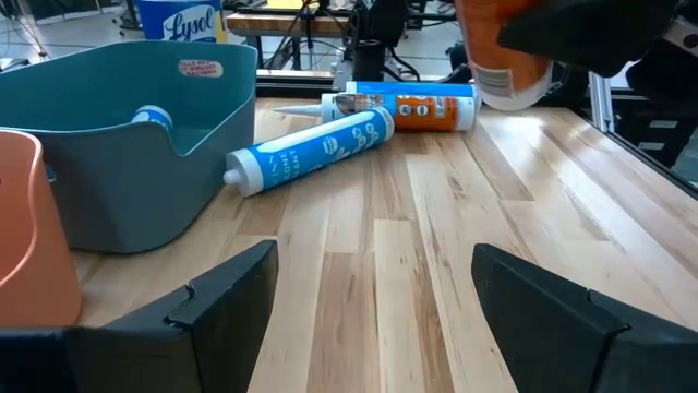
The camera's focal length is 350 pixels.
Check whether the width of the blue tube seen at (x=269, y=163) is under 60 millimetres. Answer yes or no.
yes
distance from camera to the blue tube seen at (x=269, y=163) (mm)?
Roughly 360 millimetres.
